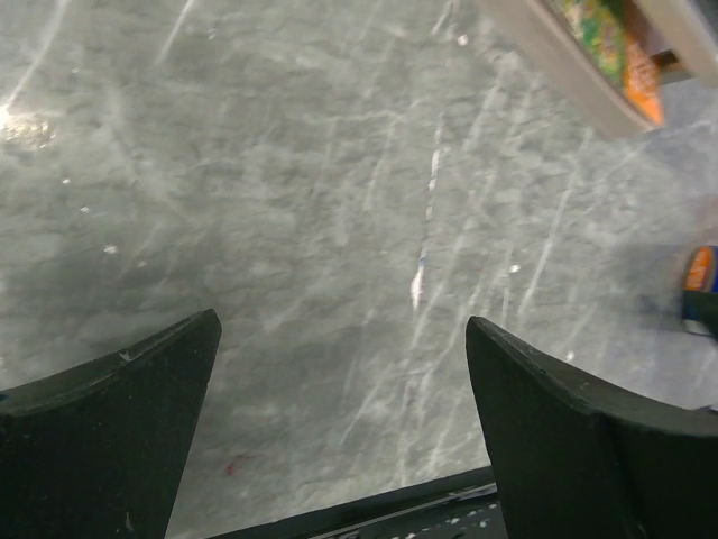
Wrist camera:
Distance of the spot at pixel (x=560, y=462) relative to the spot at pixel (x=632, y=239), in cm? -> ~37.8 cm
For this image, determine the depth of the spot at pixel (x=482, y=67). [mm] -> ~255 mm
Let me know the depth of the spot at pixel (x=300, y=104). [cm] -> ~19.0 cm
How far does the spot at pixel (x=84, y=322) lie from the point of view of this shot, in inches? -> ~6.0 in
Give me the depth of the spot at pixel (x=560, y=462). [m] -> ~0.080 m
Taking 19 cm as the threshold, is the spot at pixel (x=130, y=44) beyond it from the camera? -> no
